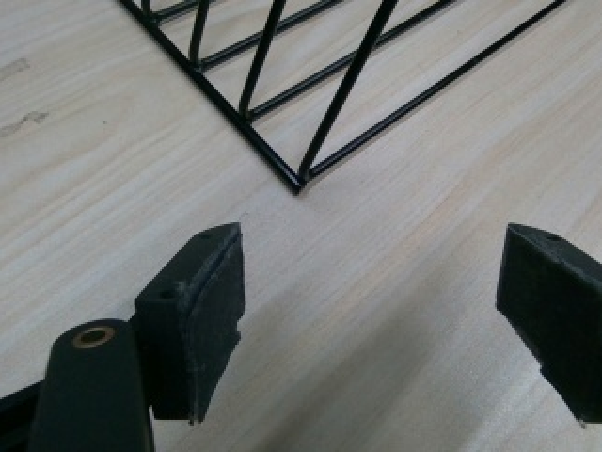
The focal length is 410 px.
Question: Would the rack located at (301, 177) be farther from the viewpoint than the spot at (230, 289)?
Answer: Yep

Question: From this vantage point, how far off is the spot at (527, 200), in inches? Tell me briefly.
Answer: Measured from the camera, the spot at (527, 200) is 5.7 inches away.

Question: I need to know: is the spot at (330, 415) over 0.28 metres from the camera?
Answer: Nope

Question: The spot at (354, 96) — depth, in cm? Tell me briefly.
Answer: The spot at (354, 96) sits 16.2 centimetres from the camera.

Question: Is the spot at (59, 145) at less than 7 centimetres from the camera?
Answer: Nope

